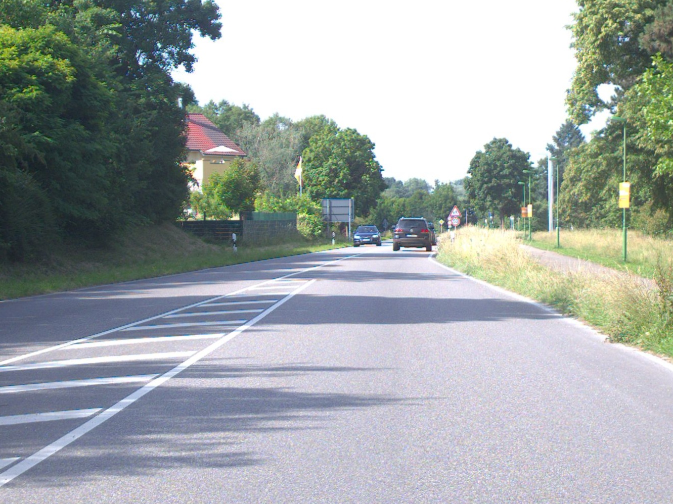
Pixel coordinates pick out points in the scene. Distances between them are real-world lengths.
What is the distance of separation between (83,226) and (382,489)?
157ft

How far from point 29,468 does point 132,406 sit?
349 cm

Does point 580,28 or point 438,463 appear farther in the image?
point 580,28

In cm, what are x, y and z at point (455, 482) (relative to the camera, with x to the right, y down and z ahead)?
(71, 137, 1038)

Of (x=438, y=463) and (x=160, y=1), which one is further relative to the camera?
(x=160, y=1)

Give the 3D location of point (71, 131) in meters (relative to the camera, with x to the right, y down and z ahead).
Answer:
(-7.56, -3.44, 49.47)

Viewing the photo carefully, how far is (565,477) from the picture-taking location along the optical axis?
10394 millimetres

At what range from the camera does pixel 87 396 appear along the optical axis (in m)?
15.2

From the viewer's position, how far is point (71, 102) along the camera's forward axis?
5039 cm

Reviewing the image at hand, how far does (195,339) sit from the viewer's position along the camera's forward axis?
72.7 ft

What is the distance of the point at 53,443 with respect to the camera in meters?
12.0

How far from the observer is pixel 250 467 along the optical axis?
35.7 feet

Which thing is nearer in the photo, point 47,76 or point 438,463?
point 438,463

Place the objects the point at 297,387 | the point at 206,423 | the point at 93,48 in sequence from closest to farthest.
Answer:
the point at 206,423 < the point at 297,387 < the point at 93,48

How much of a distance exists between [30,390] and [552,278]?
20513mm

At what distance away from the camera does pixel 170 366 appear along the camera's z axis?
1816 centimetres

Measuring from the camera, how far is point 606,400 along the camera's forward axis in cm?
1521

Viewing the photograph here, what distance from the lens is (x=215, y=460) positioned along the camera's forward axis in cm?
1118

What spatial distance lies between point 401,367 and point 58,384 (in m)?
3.86

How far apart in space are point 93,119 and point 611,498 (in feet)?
145

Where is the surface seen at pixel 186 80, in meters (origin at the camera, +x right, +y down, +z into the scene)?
(-5.65, -6.45, 65.51)

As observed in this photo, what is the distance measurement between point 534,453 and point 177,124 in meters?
61.5

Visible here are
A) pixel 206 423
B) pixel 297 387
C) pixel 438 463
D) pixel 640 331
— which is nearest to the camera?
pixel 438 463
